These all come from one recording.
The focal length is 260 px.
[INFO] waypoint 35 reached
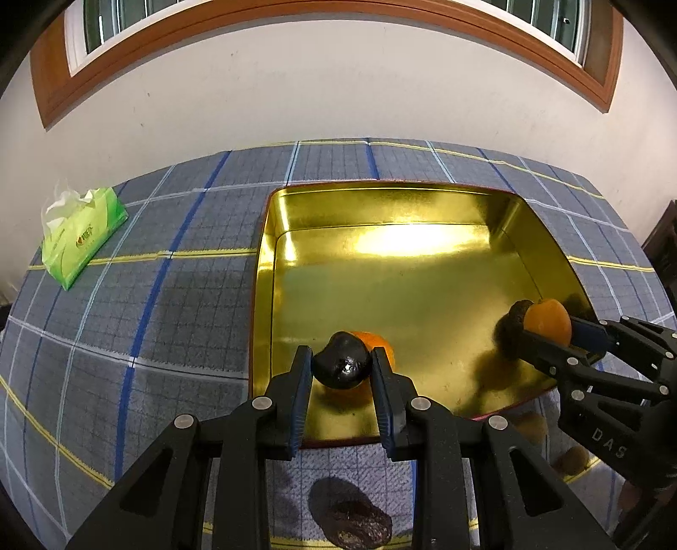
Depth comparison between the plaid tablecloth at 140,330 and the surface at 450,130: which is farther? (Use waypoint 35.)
surface at 450,130
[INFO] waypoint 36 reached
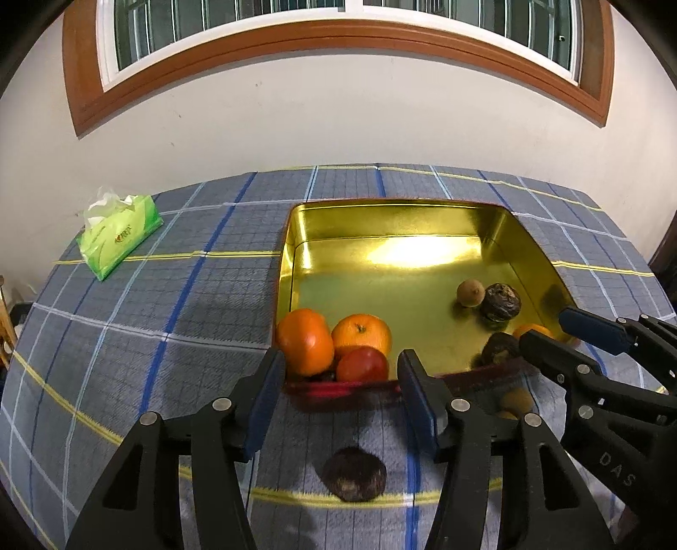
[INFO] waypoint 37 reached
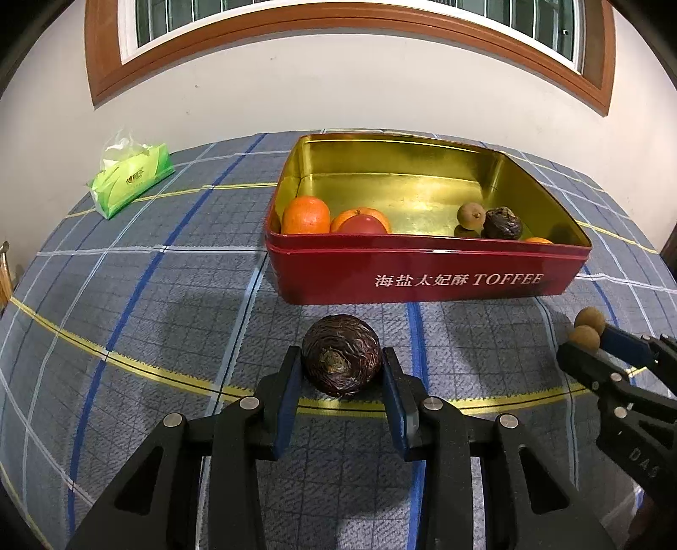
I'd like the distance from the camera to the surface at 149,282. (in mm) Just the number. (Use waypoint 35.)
199
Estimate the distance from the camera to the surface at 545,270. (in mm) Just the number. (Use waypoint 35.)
183
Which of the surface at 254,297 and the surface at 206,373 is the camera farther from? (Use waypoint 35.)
surface at 206,373
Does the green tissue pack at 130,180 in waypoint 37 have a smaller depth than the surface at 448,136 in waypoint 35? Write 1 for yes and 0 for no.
1
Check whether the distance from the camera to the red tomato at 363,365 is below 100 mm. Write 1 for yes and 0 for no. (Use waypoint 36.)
0
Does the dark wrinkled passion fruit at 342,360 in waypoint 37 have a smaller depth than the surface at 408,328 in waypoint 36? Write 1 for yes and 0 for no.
1
